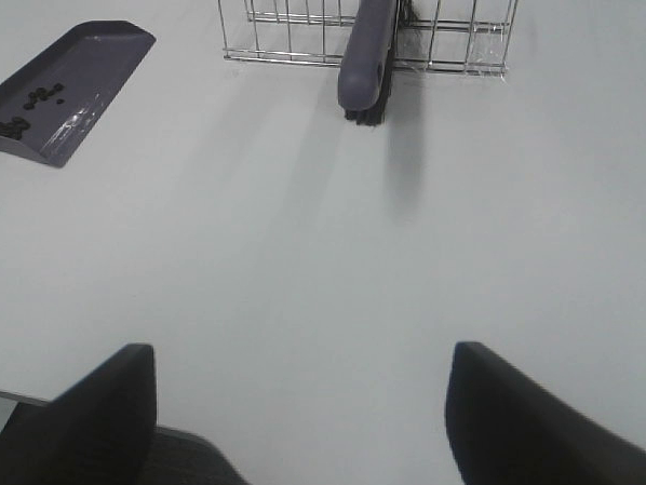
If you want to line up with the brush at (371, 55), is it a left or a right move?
right
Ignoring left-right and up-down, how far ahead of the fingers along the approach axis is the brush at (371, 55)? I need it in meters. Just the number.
0.27
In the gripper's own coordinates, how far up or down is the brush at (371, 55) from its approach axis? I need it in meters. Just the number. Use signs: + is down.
-0.06
